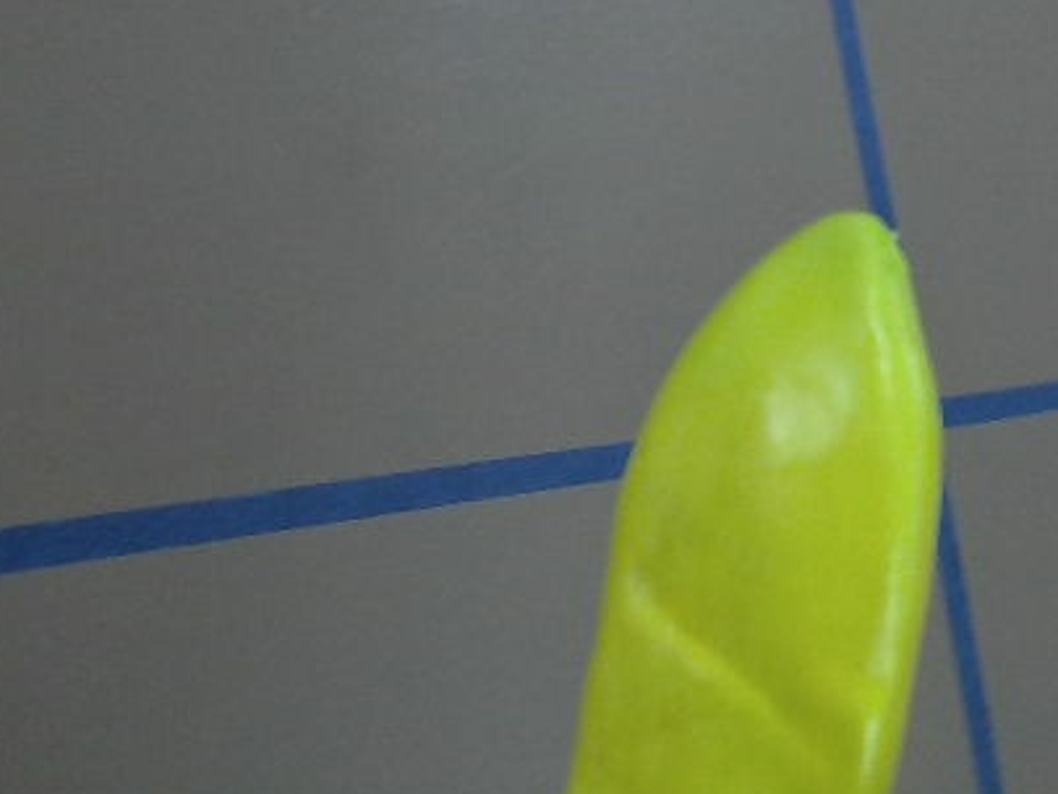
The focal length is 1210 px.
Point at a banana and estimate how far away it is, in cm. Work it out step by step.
Pixel: (745, 711)
Opposite edges: (616, 525), (927, 579)
Span in the image = √((927 - 616)² + (579 - 525)²) = 316 px
Physical span ≈ 3.7 cm
Depth = focal length × physical span / span in the image = 1210 × 3.7 / 316 = 14.2 cm
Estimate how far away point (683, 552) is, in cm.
13.8
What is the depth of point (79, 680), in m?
0.269
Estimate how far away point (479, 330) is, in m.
0.326
